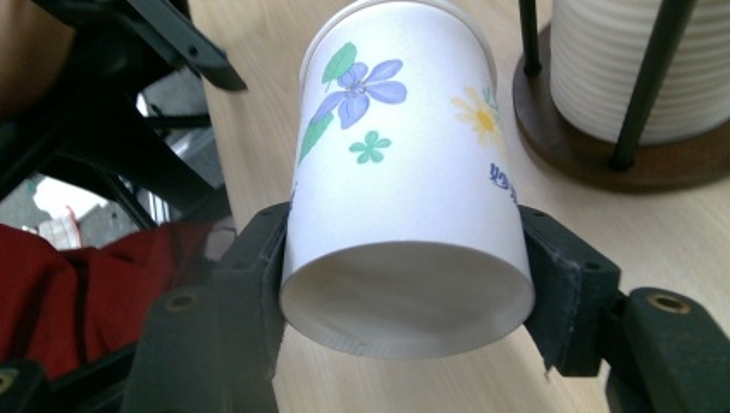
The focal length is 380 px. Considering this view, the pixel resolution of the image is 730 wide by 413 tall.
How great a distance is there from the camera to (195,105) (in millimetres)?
1510

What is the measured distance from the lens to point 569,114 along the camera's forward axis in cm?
16.4

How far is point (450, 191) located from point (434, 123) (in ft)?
0.050

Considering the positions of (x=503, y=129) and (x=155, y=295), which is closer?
(x=503, y=129)

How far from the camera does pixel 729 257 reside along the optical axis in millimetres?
138

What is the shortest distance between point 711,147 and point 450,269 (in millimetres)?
147

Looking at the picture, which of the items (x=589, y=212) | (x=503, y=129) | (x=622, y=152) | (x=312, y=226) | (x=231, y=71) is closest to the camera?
(x=312, y=226)

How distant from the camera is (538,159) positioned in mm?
181

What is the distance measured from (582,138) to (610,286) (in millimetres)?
122

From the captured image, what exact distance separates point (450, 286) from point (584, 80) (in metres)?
0.117

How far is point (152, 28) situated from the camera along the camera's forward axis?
123mm

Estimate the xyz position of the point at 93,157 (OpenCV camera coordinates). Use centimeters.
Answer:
(-31.1, -5.6, 42.7)

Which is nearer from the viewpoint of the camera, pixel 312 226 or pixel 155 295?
pixel 312 226

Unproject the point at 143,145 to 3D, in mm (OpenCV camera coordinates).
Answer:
(-268, -74, 452)

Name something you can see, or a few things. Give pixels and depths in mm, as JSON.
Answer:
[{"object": "cup", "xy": [405, 181], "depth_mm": 61}]

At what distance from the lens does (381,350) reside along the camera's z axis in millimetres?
86

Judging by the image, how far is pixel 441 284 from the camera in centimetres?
6.5

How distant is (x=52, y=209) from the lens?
5.405 ft
